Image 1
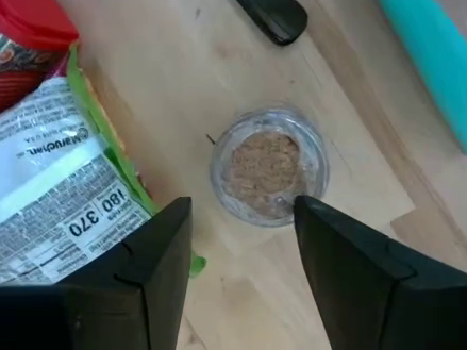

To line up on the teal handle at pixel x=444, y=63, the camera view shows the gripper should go up.
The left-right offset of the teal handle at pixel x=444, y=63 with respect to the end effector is eight centimetres right.
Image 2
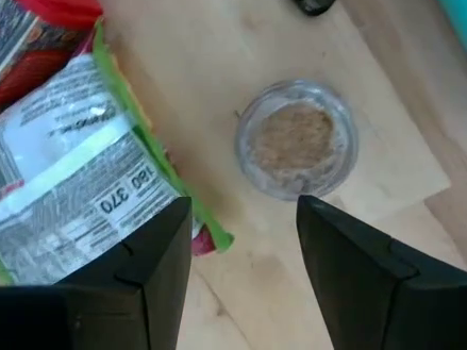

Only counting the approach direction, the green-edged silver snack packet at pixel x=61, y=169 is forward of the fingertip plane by four centimetres.
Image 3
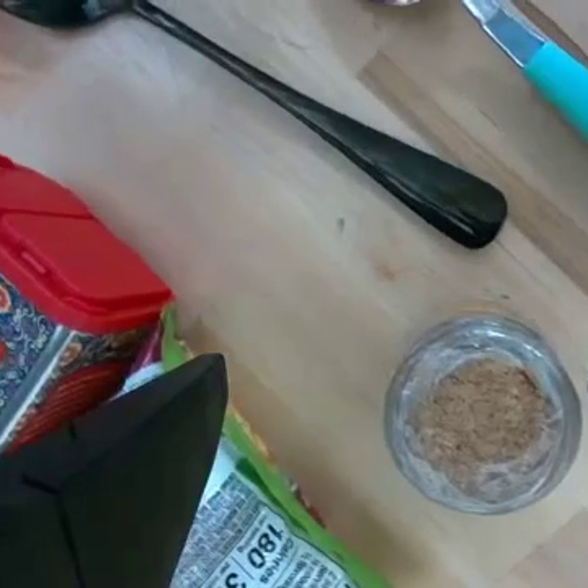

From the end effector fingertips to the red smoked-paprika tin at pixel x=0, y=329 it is eleven centimetres.
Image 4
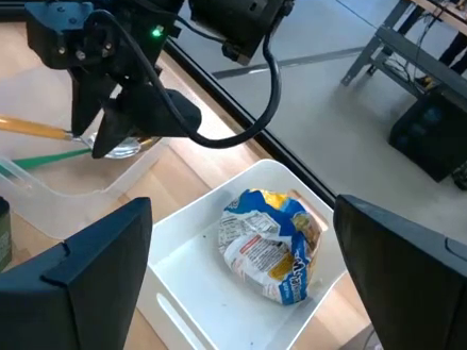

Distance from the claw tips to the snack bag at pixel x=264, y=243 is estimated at twenty-one centimetres.
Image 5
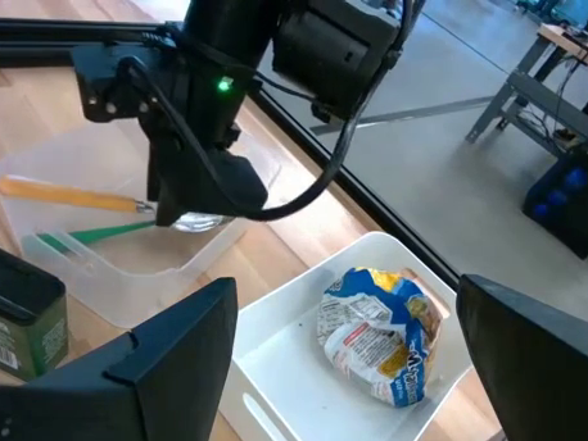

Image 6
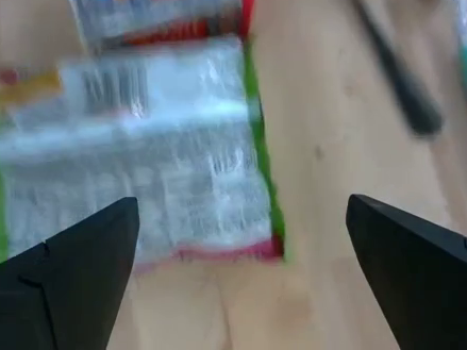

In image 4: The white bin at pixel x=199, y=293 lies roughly twenty-five centimetres from the fingertips.
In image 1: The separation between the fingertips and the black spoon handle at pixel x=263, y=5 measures nine centimetres.
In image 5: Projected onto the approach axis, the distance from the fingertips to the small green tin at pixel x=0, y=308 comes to nine centimetres.
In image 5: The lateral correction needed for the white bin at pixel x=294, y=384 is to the left.
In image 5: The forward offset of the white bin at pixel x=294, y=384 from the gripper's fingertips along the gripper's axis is eighteen centimetres.
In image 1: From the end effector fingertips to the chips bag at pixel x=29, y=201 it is nine centimetres.
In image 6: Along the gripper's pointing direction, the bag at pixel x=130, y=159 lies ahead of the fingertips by four centimetres.
